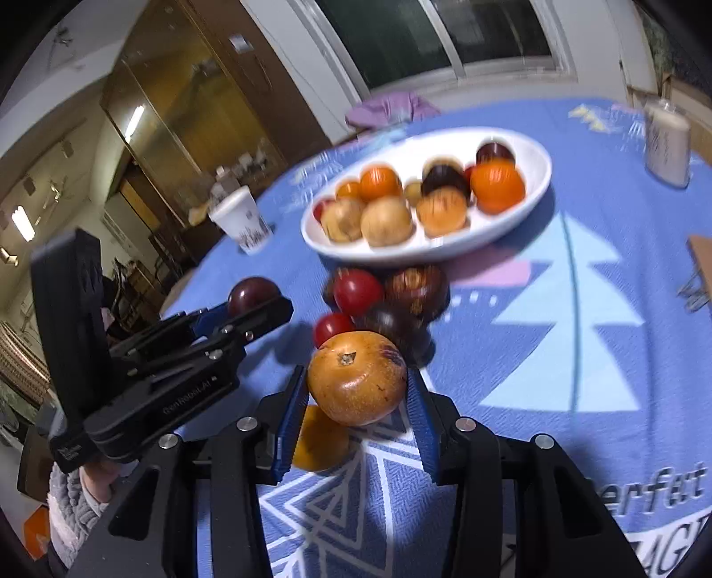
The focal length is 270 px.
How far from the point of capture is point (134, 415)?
0.247ft

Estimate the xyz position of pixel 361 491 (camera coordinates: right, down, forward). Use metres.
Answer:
(0.002, 0.097, 0.117)

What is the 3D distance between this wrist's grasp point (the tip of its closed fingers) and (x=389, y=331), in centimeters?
2.8

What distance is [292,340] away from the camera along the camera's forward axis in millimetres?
218

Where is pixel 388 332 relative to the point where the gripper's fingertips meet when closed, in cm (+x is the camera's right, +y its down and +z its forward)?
(1.5, -2.2, 1.0)

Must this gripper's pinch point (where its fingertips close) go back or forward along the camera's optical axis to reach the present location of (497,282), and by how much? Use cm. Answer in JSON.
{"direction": "forward", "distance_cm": 3.5}

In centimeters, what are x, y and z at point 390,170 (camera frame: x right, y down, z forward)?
(3.2, -13.0, 24.5)

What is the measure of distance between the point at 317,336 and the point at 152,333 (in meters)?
0.124

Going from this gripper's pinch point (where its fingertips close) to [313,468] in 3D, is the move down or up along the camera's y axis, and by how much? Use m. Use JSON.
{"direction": "down", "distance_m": 0.047}

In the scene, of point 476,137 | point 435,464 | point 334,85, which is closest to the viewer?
point 435,464

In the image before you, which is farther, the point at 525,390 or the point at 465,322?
the point at 465,322

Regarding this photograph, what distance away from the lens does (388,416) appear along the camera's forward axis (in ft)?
0.461

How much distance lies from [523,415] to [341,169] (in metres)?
0.489

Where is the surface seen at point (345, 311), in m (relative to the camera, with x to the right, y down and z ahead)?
(-0.008, 0.005, 0.174)

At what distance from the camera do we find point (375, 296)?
16.7cm

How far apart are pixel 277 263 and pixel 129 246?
4759 millimetres

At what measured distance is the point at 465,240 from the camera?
0.506ft

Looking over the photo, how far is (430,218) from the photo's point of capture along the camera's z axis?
0.189 metres

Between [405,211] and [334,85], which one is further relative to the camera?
[334,85]

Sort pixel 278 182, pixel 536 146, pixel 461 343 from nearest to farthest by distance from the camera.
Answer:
1. pixel 461 343
2. pixel 536 146
3. pixel 278 182

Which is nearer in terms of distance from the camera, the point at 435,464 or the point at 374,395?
the point at 435,464

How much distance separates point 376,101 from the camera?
36.15 inches

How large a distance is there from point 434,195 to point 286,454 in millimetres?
188

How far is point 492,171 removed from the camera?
0.170 m

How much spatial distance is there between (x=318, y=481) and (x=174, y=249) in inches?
79.59

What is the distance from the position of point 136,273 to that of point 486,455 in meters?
4.704

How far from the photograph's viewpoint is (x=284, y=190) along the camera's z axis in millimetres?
548
